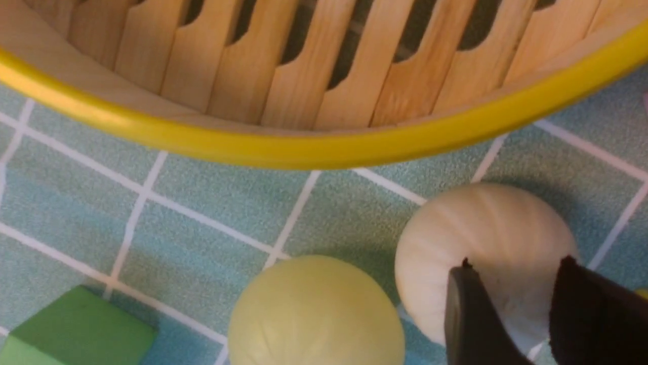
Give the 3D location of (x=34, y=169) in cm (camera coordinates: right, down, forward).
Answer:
(-10.4, -0.8, 16.1)

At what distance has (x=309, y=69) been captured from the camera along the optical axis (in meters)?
0.123

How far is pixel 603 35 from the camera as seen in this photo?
9.6 centimetres

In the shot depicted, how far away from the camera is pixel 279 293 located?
13.3 cm

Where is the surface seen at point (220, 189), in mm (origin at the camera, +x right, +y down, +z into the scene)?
(-39, -1, 157)

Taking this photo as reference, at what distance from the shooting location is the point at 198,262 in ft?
0.535

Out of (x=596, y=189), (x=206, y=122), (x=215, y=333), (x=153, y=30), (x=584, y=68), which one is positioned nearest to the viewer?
(x=584, y=68)

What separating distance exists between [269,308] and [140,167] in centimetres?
6.9

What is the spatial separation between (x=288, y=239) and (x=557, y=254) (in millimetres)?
83

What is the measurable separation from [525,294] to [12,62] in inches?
4.95

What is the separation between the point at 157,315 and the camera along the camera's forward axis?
169 millimetres

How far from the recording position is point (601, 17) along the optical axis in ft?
0.366

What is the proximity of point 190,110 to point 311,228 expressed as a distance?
0.188 ft

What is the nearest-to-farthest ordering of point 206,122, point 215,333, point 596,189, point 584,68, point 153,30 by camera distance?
point 584,68, point 206,122, point 153,30, point 596,189, point 215,333

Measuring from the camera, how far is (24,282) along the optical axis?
0.562 ft

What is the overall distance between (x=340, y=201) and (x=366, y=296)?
35 mm

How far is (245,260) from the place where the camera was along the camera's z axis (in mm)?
163

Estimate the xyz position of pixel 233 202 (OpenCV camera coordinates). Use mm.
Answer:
(-34, 4, 157)

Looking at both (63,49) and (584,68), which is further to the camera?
(63,49)

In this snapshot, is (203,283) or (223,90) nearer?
(223,90)

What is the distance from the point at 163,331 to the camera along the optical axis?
0.170 m

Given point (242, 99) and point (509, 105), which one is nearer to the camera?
point (509, 105)

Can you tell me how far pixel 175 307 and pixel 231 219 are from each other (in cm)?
4.0
